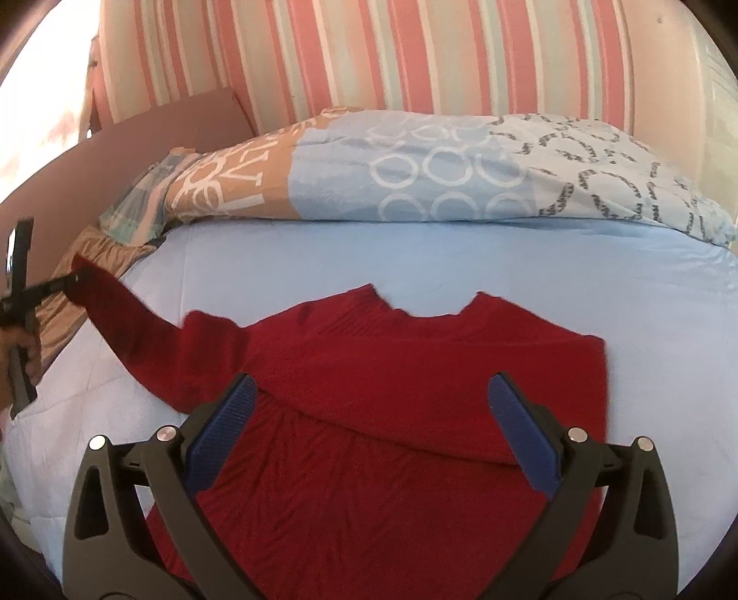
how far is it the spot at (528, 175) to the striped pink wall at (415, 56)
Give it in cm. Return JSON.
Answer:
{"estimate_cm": 108.8}
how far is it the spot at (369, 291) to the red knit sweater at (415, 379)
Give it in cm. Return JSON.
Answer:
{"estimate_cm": 13.8}
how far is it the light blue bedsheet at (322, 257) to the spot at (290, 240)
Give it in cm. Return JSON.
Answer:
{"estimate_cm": 12.0}
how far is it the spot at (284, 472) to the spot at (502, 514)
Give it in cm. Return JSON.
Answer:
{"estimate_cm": 18.3}
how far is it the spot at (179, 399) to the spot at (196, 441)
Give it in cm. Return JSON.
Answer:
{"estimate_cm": 27.9}
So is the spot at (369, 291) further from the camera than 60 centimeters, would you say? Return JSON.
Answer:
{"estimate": false}
